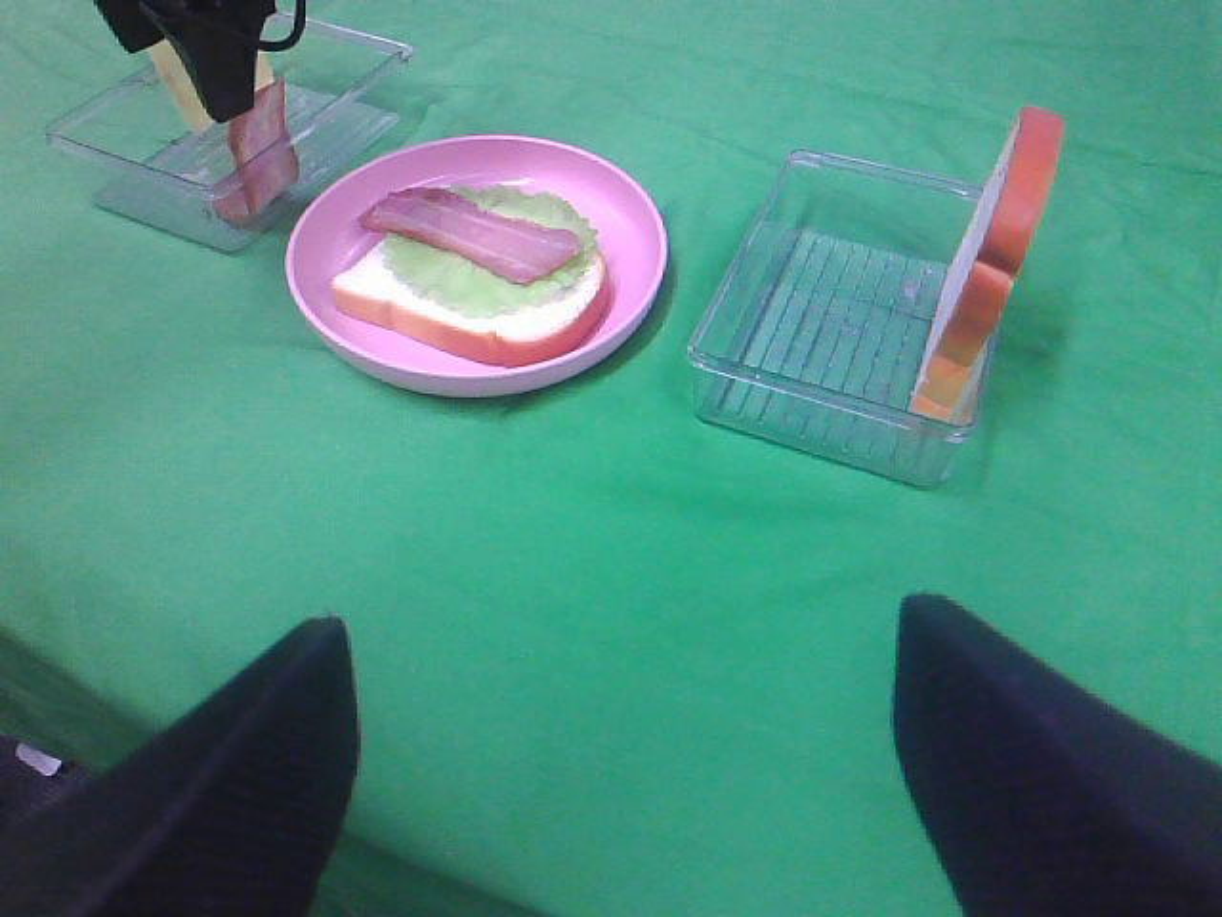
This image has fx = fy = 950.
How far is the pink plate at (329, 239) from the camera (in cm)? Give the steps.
Physical span ≈ 20.2 cm
Opposite edges: (287, 266), (665, 266)
Span in pixels = 665 - 287 = 378 px
Depth = focal length × physical span / span in pixels = 950 × 20.2 / 378 = 50.8 cm
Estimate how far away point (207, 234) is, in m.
0.570
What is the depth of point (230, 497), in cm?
44.4
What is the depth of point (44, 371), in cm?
49.6
